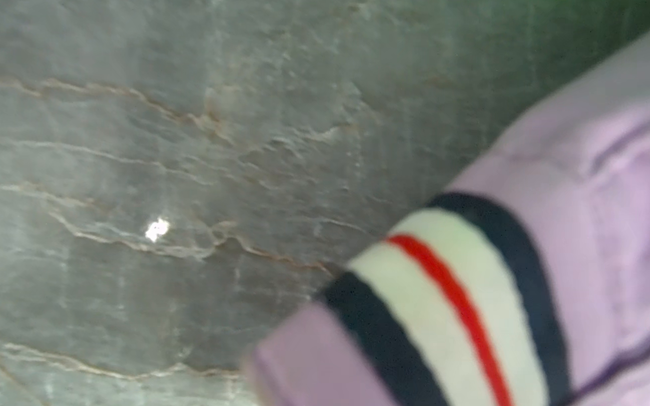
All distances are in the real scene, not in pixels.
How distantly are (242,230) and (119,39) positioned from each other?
4.6 cm

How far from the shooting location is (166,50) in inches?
2.95

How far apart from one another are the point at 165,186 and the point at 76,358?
0.180ft

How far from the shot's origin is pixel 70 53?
0.241 feet

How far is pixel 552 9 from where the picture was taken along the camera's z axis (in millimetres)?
80

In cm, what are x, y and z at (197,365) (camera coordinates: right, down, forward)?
(-3.7, 4.5, 9.7)

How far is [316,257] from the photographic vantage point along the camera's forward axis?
3.59 inches

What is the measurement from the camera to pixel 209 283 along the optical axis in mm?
90

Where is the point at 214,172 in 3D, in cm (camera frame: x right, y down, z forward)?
(-2.7, -0.7, 8.2)

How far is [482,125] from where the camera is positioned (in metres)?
0.085

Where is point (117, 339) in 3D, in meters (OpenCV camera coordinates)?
(-0.057, 0.036, 0.092)

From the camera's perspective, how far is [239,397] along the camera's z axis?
3.99 inches

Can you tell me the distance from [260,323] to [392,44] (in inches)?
3.00

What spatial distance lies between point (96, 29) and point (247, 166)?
1.53 inches

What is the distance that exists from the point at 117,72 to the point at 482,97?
83mm

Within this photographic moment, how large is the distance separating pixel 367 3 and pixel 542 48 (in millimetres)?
44

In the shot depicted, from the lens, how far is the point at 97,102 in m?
0.076

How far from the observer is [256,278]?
3.58 inches
